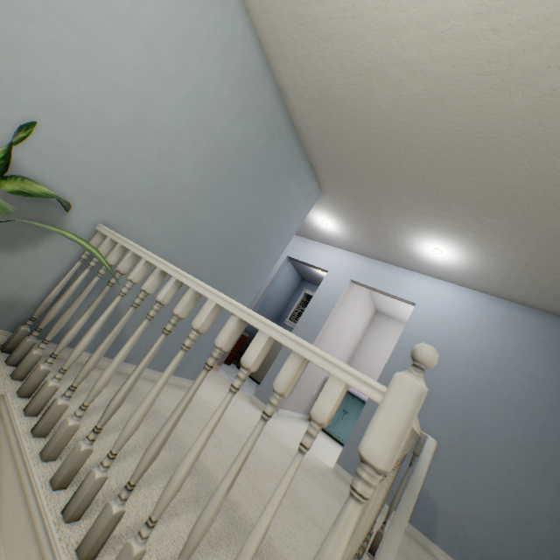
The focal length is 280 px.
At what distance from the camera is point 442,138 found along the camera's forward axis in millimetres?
1885

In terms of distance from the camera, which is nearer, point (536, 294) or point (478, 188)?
point (478, 188)

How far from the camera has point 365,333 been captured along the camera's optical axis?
573 centimetres

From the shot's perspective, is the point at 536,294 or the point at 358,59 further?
the point at 536,294

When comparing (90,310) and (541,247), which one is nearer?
(90,310)

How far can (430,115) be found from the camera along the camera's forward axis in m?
1.79

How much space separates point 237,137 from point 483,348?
315cm

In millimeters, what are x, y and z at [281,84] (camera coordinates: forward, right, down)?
(2229, 10, -1556)

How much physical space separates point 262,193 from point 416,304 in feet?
7.52

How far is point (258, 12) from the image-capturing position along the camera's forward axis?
1.84m

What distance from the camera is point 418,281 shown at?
354 cm

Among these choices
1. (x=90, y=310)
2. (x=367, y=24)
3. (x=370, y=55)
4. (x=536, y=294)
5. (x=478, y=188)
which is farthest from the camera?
(x=536, y=294)

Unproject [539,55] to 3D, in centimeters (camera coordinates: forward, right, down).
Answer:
(129, 120, -103)

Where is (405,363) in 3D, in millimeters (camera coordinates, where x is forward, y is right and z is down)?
(3170, 1422, 946)

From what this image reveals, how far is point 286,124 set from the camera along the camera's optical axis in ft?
8.13

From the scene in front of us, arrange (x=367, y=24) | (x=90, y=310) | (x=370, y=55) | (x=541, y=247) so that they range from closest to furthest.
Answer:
(x=90, y=310) < (x=367, y=24) < (x=370, y=55) < (x=541, y=247)

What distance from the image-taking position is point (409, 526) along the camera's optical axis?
2547 millimetres

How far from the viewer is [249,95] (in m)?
2.10

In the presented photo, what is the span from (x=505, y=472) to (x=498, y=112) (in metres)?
2.87

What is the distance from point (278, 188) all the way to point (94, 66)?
1.58m

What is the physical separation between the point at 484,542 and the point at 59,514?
3.15m

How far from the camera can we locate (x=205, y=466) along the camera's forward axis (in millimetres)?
1557

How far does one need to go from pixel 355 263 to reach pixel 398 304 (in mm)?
1446
